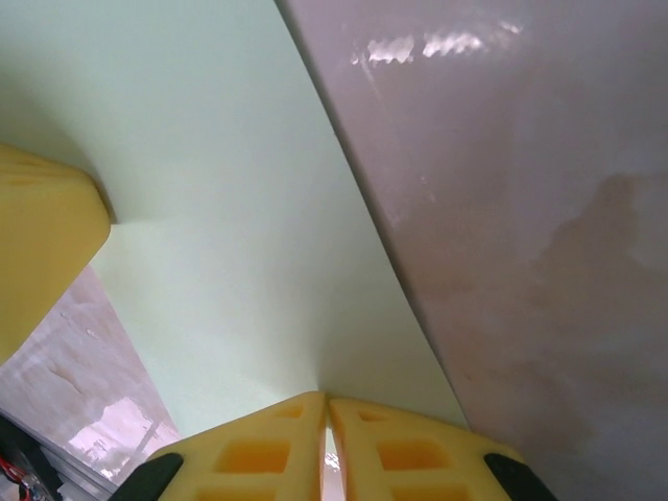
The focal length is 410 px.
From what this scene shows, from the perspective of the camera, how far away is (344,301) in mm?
71

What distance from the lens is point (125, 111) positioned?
0.254 ft

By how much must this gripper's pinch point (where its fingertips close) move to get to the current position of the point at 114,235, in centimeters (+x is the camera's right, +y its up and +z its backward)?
(-5.5, 4.0, -0.8)

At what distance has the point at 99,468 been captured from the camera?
0.223 meters

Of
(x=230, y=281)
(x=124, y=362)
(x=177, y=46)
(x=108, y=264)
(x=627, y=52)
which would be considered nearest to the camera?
(x=627, y=52)

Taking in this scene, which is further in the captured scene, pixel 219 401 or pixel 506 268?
pixel 219 401

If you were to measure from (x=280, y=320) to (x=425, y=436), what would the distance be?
0.112ft

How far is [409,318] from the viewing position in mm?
65

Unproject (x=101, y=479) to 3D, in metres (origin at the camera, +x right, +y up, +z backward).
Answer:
(-0.134, -0.129, -0.233)

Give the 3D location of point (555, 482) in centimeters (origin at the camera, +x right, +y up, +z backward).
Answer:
(3.6, -3.7, -6.6)

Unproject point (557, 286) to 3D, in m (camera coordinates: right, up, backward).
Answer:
(0.028, -0.004, -0.052)

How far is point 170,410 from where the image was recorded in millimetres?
132

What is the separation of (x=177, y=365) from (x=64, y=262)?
0.153ft

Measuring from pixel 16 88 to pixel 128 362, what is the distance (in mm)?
84

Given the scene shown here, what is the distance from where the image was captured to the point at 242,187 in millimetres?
71

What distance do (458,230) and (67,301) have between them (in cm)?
13.6

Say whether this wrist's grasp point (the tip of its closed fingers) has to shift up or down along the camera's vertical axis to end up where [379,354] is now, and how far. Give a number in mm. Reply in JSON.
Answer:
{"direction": "up", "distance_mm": 18}

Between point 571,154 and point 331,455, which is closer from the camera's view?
point 571,154

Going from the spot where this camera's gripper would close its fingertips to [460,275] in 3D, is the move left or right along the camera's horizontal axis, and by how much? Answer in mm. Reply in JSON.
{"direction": "right", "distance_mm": 17}

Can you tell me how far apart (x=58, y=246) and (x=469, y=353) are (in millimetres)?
77

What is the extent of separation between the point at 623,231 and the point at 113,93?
8.5 centimetres

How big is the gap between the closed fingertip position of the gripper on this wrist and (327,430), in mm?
5

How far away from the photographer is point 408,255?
61 millimetres

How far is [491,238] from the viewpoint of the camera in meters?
0.053

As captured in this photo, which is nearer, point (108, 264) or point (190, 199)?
point (190, 199)

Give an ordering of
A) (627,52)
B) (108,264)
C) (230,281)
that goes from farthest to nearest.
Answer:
(108,264)
(230,281)
(627,52)

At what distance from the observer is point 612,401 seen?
0.179ft
